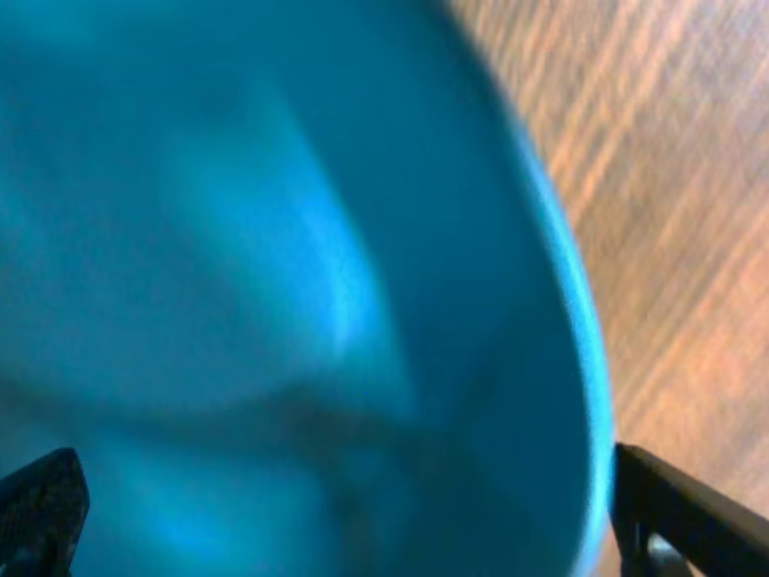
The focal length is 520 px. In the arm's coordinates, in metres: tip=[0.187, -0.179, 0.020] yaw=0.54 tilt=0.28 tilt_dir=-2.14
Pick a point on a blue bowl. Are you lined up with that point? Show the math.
Blue bowl: pixel (199, 210)
Going straight down, the gripper lands at: (365, 383)
Error right in the picture ≈ -0.035 m
Error up in the picture ≈ 0.037 m
Picture right, in the arm's axes = (cos(yaw), sin(yaw)) = (cos(0.54), sin(0.54)) = (0.858, 0.514)
Picture up, in the arm's axes = (-sin(yaw), cos(yaw)) = (-0.514, 0.858)
Move = error right × picture right + error up × picture up = -0.035 × (0.858, 0.514) + 0.037 × (-0.514, 0.858) = (-0.049, 0.014) m
Target = tip + move = (0.187, -0.179) + (-0.049, 0.014) = (0.138, -0.165) m
Length of the move = √((-0.049)² + 0.014²) = 0.051 m
Lined up (within 0.02 m)? 0.051 ≥ 0.02, so no
